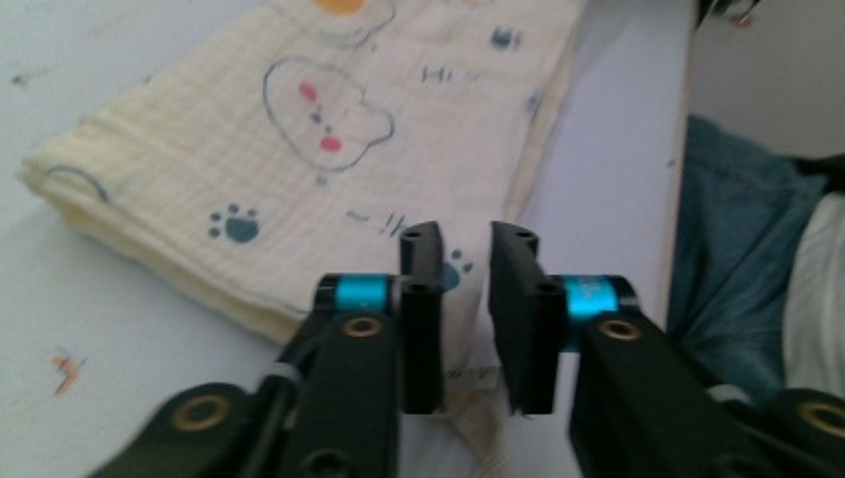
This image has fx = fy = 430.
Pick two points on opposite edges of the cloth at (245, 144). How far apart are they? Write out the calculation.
Actual size ≈ 15.6 cm
Endpoints: (81, 121), (531, 185)
Size in pixels = √((531 - 81)² + (185 - 121)²) = 455 px
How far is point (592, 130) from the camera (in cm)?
19.6
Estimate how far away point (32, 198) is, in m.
0.146
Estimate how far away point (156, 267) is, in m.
0.129
